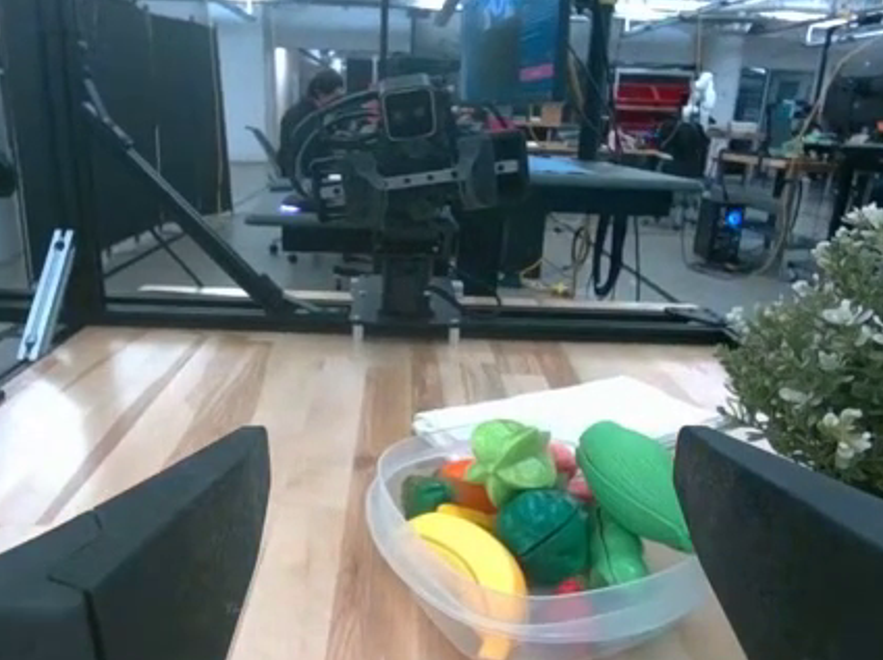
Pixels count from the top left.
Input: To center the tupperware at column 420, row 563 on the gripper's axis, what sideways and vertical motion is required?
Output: left: 0.6 cm, down: 15.9 cm
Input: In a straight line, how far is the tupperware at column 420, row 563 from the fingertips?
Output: 23.4 cm
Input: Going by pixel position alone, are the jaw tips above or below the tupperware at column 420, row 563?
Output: above
